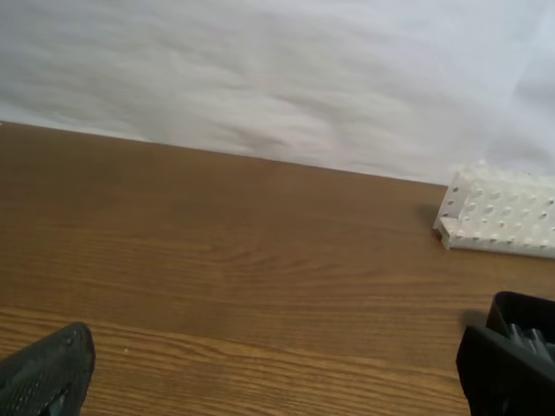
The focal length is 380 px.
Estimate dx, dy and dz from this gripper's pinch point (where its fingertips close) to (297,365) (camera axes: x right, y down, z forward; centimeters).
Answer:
(1.7, 8.8, 19.6)

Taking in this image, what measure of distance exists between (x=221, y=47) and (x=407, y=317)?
0.437m

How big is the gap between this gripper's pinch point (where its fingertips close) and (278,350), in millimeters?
220

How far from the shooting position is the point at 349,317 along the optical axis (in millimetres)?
344

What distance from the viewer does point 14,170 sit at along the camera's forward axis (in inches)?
19.42

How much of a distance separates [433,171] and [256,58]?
0.336 m

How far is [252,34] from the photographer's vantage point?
530mm

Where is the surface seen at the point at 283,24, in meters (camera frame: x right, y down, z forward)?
(0.009, -0.256, 0.521)

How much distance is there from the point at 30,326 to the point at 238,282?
17.4 centimetres

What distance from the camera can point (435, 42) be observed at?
521 millimetres

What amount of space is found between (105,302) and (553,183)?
51.0cm

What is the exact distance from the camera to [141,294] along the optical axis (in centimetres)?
33.5

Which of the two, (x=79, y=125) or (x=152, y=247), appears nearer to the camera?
(x=152, y=247)

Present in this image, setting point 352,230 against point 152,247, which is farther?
point 352,230

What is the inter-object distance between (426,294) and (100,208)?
378 millimetres

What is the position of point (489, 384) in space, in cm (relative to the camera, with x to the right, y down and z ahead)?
(4.6, 3.8, 8.1)

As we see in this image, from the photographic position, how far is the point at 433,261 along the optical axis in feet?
1.429

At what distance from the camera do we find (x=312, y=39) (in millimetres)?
530

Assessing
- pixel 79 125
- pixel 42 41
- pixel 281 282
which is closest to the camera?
pixel 281 282

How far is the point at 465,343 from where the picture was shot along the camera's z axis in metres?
0.092

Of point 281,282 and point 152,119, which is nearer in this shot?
point 281,282

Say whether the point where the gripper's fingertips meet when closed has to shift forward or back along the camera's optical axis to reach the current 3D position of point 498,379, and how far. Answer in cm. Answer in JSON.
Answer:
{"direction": "back", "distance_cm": 1.9}

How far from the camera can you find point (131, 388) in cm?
25.8

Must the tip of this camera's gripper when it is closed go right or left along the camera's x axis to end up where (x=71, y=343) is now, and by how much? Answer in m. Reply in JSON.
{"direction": "left", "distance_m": 0.049}

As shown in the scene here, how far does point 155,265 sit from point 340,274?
7.44 inches

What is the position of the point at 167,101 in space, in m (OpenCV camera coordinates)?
(-0.174, -0.169, 0.588)

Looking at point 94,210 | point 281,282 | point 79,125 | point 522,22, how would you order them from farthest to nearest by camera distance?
point 79,125 → point 522,22 → point 94,210 → point 281,282
